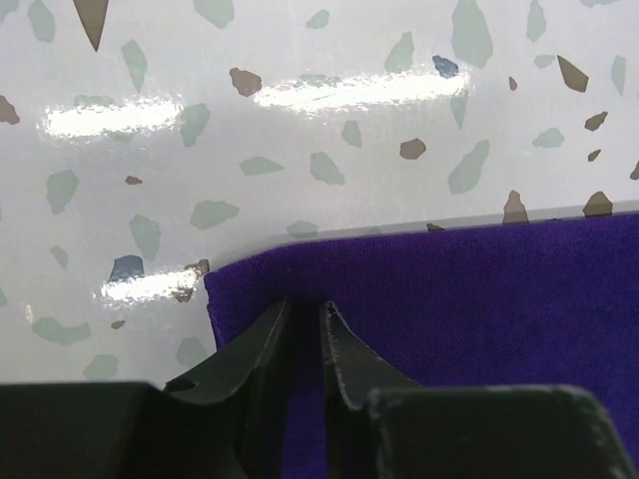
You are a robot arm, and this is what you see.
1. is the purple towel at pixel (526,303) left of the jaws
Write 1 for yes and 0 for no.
0
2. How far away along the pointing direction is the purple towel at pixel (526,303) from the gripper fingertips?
8 mm
